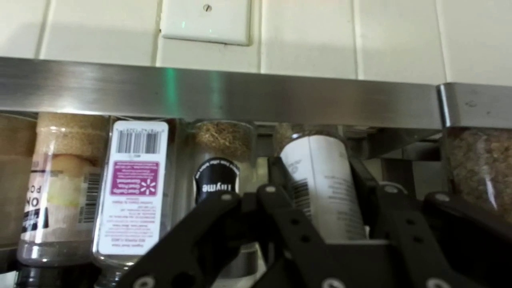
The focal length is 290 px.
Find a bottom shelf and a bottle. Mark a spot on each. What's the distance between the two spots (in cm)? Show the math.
Bottom shelf: pixel (240, 89), depth ≈ 13.9 cm
Bottle: pixel (334, 192), depth ≈ 13.6 cm
Gap across the image ≈ 6.5 cm
Depth gap = 13.9 - 13.6 = 0.3 cm
Distance = sqrt(gap across the image^2 + depth gap^2) = sqrt(6.5^2 + 0.3^2) = 6.5 cm
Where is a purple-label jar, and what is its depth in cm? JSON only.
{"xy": [137, 192], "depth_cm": 15.4}
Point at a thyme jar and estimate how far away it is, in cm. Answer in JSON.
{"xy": [217, 180], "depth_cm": 16.0}
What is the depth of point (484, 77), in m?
0.262
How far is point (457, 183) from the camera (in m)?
0.170
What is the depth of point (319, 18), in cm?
25.6
